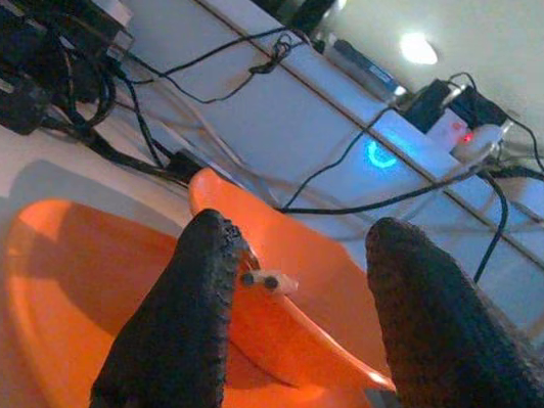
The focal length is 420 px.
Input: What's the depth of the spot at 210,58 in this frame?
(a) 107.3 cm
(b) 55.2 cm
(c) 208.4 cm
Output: (b) 55.2 cm
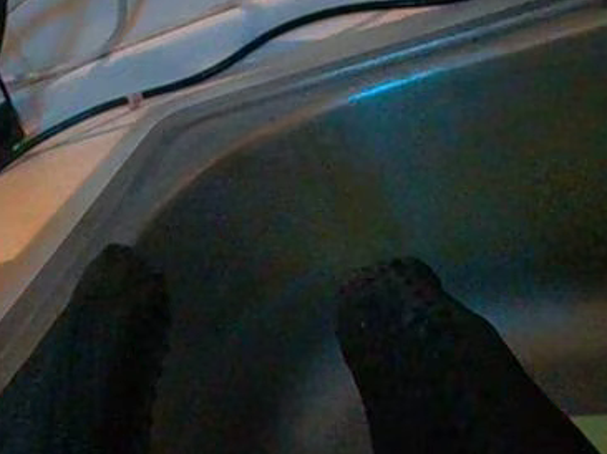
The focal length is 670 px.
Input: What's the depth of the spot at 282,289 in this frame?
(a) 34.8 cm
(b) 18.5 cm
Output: (a) 34.8 cm
